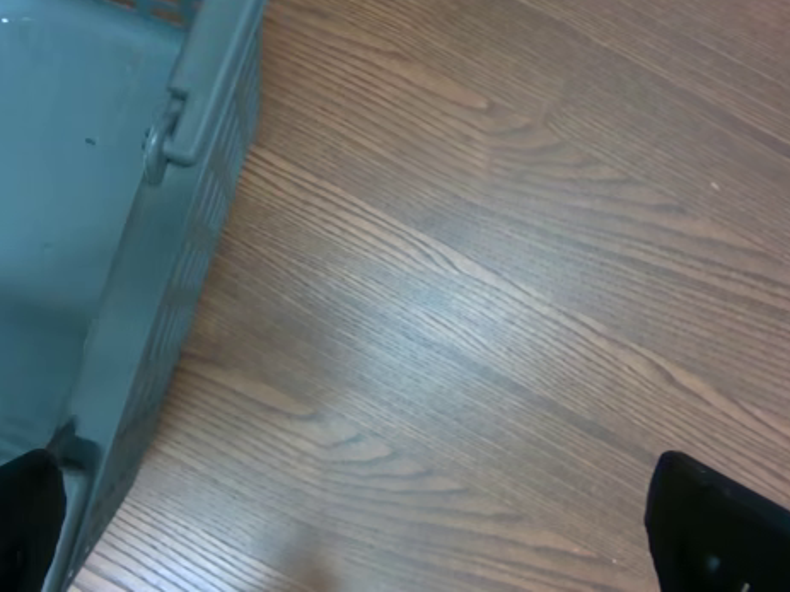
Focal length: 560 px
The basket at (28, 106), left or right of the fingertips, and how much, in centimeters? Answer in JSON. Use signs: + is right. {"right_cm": -24.0}
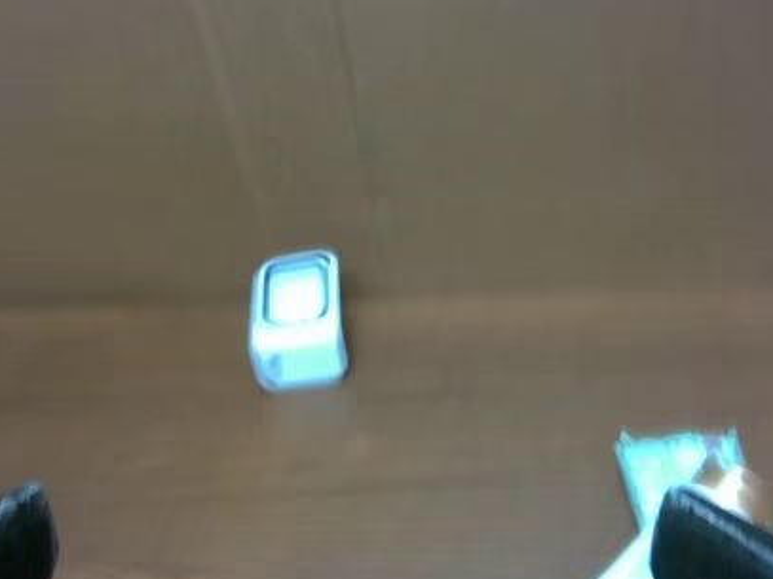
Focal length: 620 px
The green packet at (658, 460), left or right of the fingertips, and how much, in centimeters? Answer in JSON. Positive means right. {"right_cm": 22.8}
